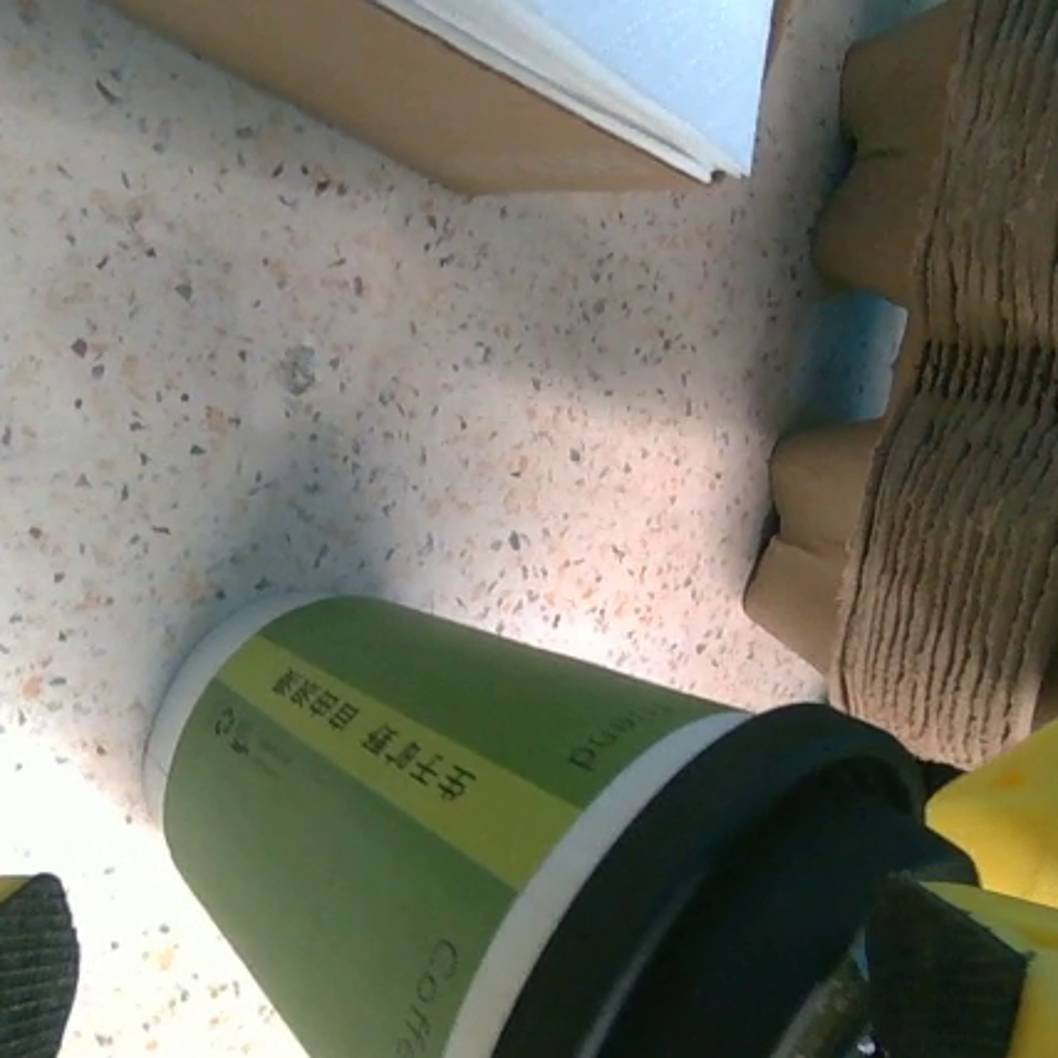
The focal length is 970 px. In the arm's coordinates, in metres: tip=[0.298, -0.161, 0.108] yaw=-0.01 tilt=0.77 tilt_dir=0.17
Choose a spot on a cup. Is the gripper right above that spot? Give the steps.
Cup: at (385, 848)
Where the gripper would land: (69, 636)
Offset right in the image ≈ 0.010 m
Offset up in the image ≈ -0.009 m
Image right, in the arm's axes = (cos(yaw), sin(yaw)) = (cos(-0.01), sin(-0.01)) = (1.000, -0.010)
Image up, in the arm's axes = (-sin(yaw), cos(yaw)) = (0.010, 1.000)
Move = offset right · image right + offset up · image up = 0.010 · (1.000, -0.010) + (-0.009) · (0.010, 1.000) = (0.010, -0.009) m
Goal = tip + move = (0.298, -0.161) + (0.010, -0.009) = (0.308, -0.170) m
Length of the move = √(0.010² + (-0.009)²) = 0.013 m
Lined up (within 0.02 m)? 0.013 < 0.02, so yes
